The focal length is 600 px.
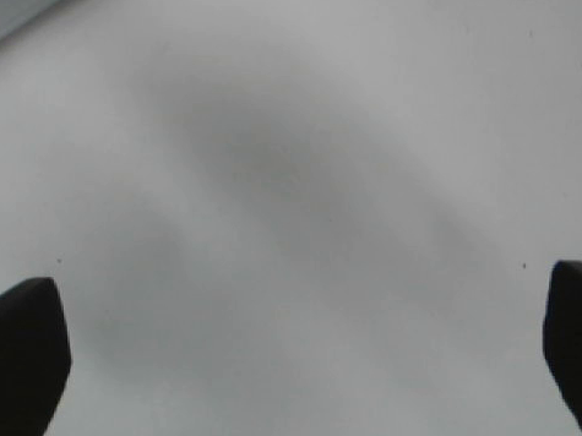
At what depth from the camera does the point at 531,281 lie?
0.26 metres

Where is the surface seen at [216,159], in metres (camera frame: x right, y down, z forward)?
(-0.031, -0.024, 0.251)

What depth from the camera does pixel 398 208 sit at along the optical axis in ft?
0.84

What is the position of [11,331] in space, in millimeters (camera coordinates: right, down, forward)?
(-46, 18, 103)

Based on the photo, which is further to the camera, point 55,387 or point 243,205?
point 243,205

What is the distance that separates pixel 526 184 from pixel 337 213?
0.08 m

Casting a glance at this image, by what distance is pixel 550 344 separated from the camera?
0.12 m

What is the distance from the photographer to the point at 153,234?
246mm

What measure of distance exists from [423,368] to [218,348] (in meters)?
0.08

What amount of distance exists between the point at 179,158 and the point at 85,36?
0.07m

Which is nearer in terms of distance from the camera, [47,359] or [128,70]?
[47,359]

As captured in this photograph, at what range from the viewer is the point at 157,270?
0.802 ft

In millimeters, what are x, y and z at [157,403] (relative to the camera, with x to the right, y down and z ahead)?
(-51, 70, 239)

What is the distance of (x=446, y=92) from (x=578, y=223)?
80 millimetres

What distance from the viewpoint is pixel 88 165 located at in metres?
0.25

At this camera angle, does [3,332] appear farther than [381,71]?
No

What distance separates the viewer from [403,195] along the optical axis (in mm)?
256

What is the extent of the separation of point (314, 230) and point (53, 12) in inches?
5.61

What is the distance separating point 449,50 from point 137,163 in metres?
0.14

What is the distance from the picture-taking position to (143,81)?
0.25m

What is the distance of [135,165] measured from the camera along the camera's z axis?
0.25 m
